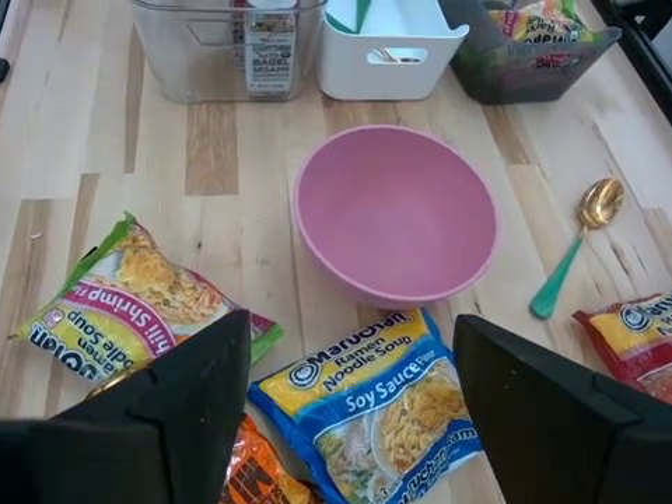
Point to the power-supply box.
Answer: Can't see any power-supply box.
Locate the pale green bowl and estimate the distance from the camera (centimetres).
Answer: No pale green bowl in view.
How far from the camera would you say the blue packet located at (375, 399) is in centimetres? Round it.
Answer: 28
Can you see the pink bowl?
Answer: Yes.
